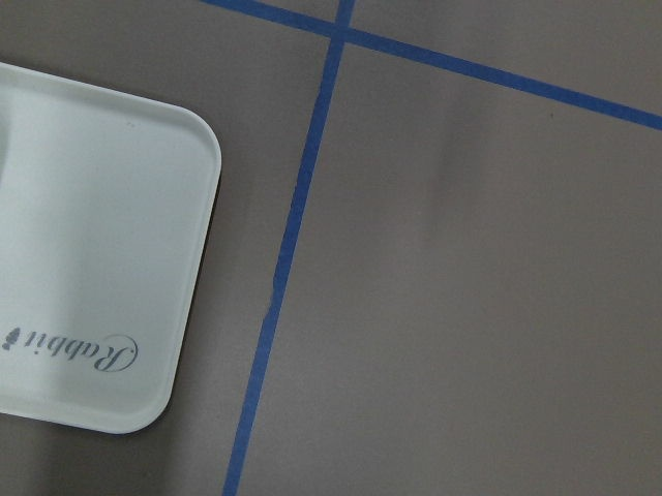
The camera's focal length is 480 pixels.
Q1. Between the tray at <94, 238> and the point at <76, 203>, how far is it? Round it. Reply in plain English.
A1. Going straight from the point at <76, 203> to the tray at <94, 238> covers 1 inch.

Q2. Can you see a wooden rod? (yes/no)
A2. No

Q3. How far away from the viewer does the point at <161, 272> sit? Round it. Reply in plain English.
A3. Looking through the camera, the point at <161, 272> is about 13 inches away.

